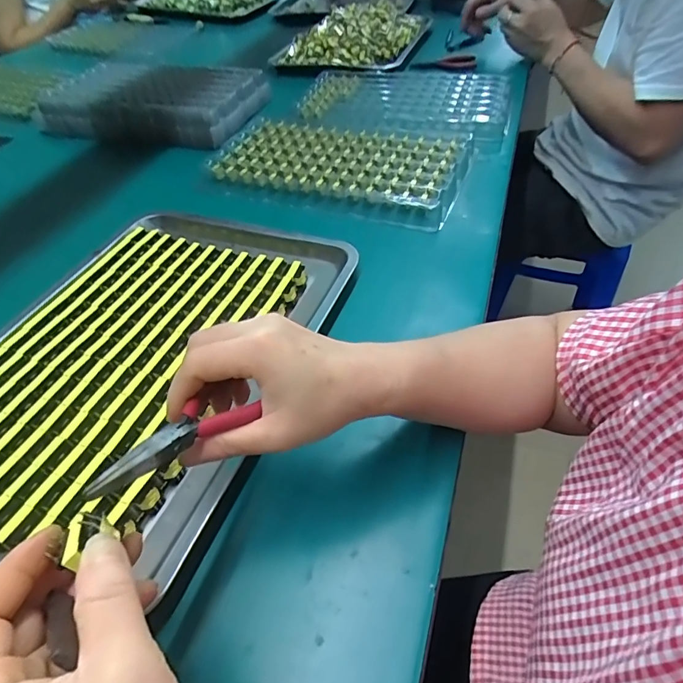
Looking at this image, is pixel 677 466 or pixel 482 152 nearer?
pixel 677 466

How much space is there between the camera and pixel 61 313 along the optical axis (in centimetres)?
43.1

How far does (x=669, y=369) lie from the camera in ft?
0.78

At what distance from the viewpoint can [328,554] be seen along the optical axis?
0.958 feet

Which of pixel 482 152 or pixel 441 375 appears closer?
pixel 441 375

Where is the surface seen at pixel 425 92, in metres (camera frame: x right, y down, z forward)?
(0.140, -0.419, 0.766)

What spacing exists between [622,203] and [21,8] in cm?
159.6

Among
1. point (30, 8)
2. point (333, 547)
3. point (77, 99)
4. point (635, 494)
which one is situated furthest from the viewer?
point (30, 8)

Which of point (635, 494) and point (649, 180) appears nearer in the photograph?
point (635, 494)

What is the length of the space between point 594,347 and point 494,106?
54.1cm

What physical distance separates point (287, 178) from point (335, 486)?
1.368 ft

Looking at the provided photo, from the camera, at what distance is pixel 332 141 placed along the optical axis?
2.201 ft

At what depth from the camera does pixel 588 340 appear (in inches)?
11.74

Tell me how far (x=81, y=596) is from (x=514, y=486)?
66.1 centimetres

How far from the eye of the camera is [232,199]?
2.031 feet

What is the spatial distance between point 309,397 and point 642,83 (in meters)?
0.76

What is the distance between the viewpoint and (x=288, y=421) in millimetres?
237

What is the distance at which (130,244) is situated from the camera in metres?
0.51

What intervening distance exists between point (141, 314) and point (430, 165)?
1.329 ft

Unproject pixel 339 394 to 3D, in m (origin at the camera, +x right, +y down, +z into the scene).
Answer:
(-0.001, 0.029, 0.245)

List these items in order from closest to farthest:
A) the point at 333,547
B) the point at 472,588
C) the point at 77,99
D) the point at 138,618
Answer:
the point at 138,618, the point at 333,547, the point at 472,588, the point at 77,99

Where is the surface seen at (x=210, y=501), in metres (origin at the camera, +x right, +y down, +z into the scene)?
(-0.095, 0.116, 0.324)

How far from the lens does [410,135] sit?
0.66 metres
